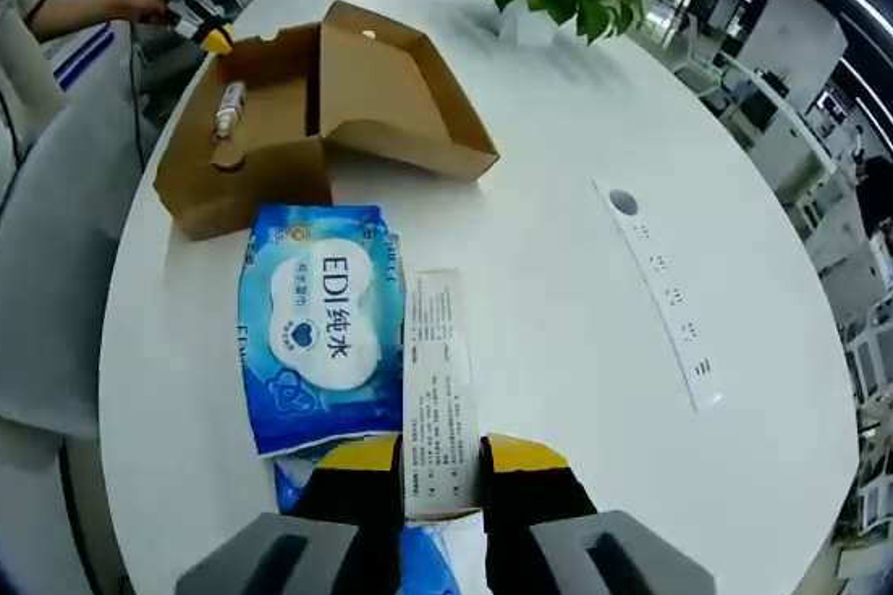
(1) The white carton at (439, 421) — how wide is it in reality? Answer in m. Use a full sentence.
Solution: The real-world width of the white carton at (439, 421) is close to 0.024 meters.
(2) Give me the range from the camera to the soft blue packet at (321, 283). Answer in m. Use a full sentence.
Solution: In this image, the depth of the soft blue packet at (321, 283) is roughly 0.224 meters.
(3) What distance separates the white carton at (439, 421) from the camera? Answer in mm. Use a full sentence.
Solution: Seen from the camera, the white carton at (439, 421) lies at a depth of 110 millimeters.
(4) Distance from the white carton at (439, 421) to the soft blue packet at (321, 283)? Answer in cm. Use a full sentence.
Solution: The segment joining the soft blue packet at (321, 283) and the white carton at (439, 421) has a length of 14.9 centimeters.
